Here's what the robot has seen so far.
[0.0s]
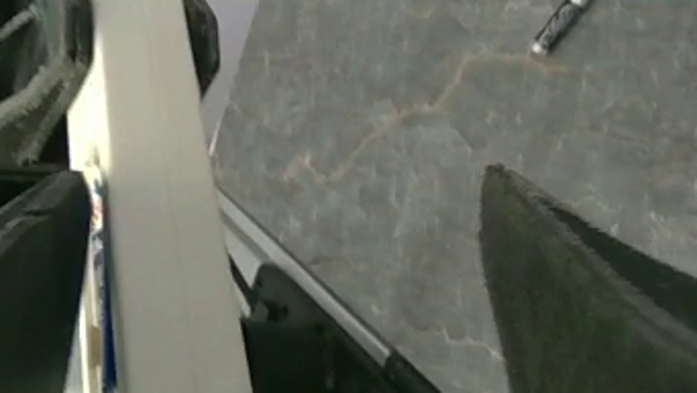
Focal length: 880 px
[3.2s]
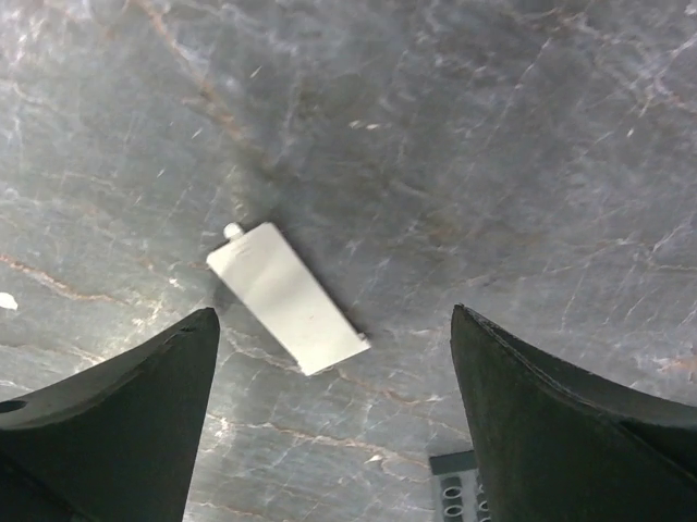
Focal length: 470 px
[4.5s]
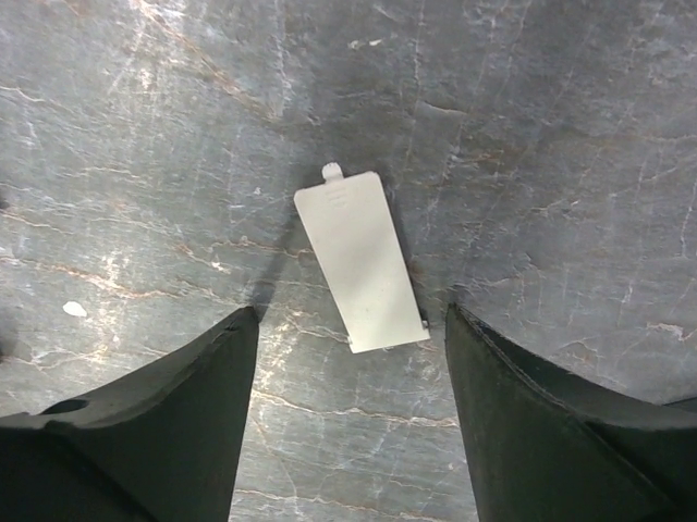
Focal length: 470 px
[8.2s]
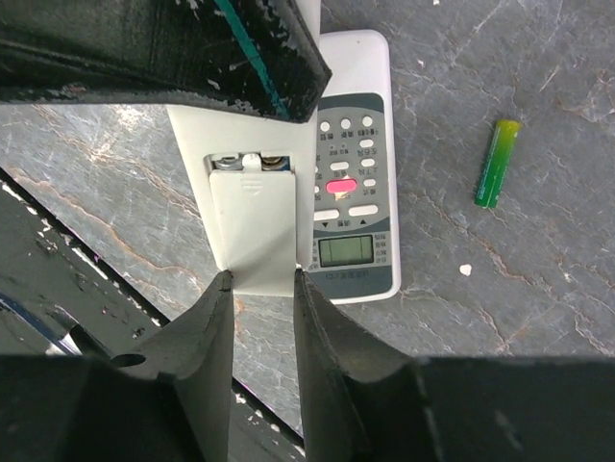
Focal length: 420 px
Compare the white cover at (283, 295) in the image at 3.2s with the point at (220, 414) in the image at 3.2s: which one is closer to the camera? The white cover at (283, 295) in the image at 3.2s.
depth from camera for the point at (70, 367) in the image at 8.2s 3.2 cm.
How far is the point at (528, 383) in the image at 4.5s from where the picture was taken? 8.4 cm.
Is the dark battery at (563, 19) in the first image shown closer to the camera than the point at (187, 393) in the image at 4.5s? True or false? False.
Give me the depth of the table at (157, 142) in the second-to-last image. 12.3 cm.
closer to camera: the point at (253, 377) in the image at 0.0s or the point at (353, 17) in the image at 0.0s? The point at (253, 377) in the image at 0.0s.
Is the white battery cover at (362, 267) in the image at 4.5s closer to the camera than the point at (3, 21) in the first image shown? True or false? True.
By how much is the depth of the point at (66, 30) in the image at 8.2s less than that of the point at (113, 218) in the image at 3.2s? 6.8 cm.
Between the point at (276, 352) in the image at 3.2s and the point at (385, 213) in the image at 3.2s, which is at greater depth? The point at (276, 352) in the image at 3.2s.
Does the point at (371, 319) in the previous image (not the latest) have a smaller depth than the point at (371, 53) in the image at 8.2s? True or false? True.
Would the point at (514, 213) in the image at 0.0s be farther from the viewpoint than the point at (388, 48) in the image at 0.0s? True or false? False.
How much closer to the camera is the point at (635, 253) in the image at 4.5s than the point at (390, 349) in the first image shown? 39.0 cm.
